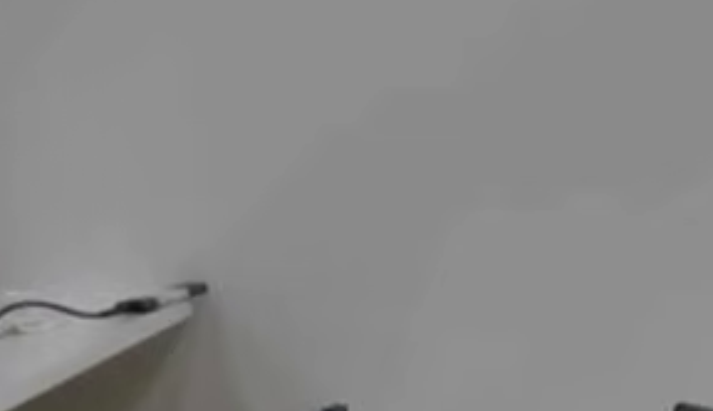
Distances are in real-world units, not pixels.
Measured point to point, the spot at pixel <45, 352> and the spot at pixel <137, 300> are 0.11 metres apart.
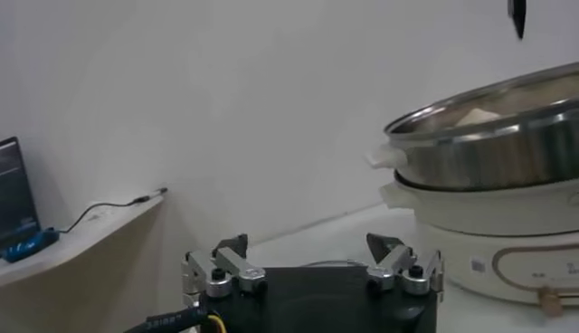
Measured point to point, the spot at pixel <150, 140> and the spot at pixel <132, 133> are 0.05 metres apart.
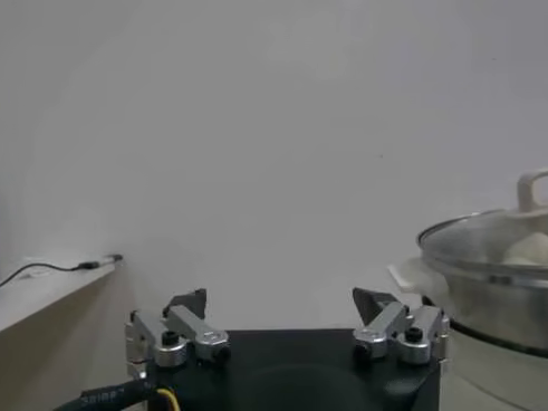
Measured point to point, the spot at pixel <295, 321> and the spot at pixel <201, 204> are 0.30 metres apart.
